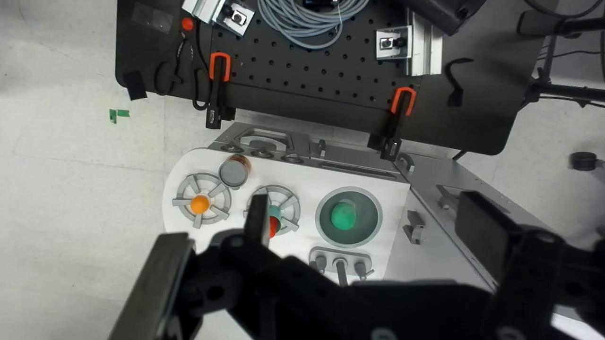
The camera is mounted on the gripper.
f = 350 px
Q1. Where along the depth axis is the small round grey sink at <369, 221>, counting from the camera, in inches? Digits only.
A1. 33.4

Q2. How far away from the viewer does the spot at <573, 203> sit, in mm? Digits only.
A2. 1256

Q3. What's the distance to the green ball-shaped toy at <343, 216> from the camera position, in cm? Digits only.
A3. 84.7

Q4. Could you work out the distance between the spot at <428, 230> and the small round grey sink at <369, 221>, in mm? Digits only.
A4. 196

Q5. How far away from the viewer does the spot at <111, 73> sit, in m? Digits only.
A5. 1.304

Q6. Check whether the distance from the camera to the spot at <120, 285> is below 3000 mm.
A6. yes

